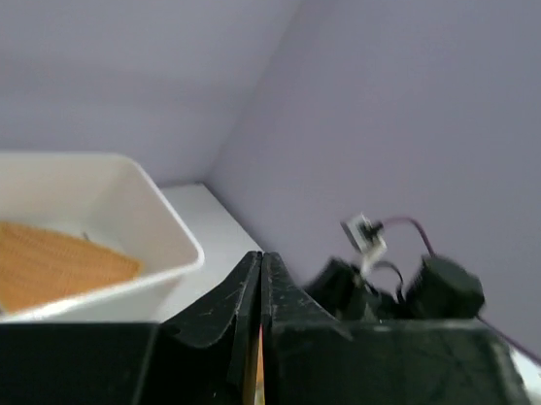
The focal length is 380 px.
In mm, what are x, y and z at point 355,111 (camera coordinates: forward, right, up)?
(820, 184, 195)

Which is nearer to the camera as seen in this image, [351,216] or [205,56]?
[205,56]

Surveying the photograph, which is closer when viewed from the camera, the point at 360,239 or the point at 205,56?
the point at 360,239

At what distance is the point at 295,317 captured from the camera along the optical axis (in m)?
0.08

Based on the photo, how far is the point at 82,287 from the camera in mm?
544

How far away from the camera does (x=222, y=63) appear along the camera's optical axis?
2.705 ft

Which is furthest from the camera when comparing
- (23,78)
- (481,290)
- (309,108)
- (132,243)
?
(309,108)

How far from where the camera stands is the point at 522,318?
0.69 m

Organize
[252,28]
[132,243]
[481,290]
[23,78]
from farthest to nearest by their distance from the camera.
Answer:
[252,28]
[132,243]
[23,78]
[481,290]

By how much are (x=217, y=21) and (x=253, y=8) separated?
9.2cm

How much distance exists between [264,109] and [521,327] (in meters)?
0.72

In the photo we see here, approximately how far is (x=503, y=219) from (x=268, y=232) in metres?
0.54

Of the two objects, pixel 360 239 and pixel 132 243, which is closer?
pixel 360 239

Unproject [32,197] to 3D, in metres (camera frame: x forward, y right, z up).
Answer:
(0.591, -0.370, 0.007)

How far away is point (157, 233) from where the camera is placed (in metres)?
0.65

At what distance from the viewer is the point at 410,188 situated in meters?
0.78

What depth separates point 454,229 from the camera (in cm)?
73.7

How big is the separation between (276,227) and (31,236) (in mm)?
552

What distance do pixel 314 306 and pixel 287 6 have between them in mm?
875

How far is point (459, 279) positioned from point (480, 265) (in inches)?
15.28

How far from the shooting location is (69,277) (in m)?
0.55

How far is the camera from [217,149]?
1.03 m

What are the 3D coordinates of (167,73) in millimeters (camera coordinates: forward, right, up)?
(738, -197, 247)
